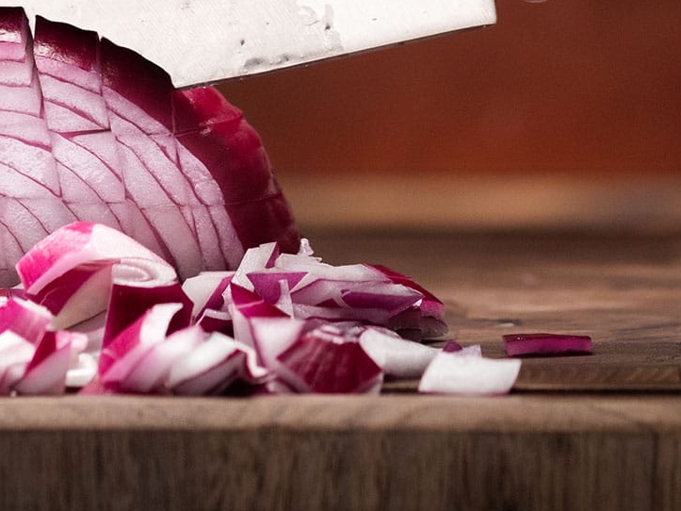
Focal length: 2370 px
Distance from the diced onion piece at [468, 374] to the chopped onion pile at [44, 332]?
[A] 35 mm [B] 263 mm [C] 135 mm [D] 69 mm
[D] 69 mm
How long is the diced onion piece at [468, 374] please?
16 mm
Give me the range from the camera to the diced onion piece at [468, 374].
[A] 382 mm [B] 187 mm
[A] 382 mm
Looking at this photo, what's the depth of the chopped onion pile at [44, 332]?
[A] 719 mm [B] 386 mm [C] 1340 mm [D] 2498 mm
[B] 386 mm
